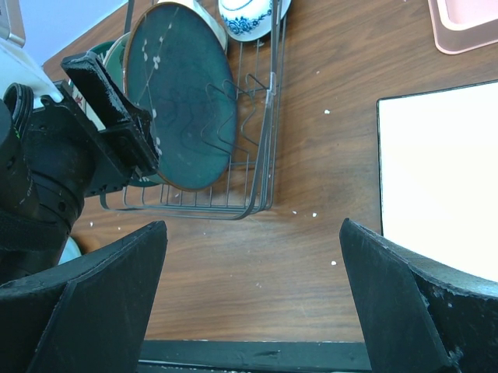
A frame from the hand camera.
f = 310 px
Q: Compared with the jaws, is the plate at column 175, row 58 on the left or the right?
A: Left.
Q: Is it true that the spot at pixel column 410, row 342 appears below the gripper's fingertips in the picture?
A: Yes.
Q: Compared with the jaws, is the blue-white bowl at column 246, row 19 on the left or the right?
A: Left.
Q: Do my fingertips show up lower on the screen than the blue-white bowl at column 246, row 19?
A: Yes.
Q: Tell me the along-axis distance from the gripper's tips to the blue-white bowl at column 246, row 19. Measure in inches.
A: 15 in.
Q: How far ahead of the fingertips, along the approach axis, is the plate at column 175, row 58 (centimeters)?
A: 28 cm.
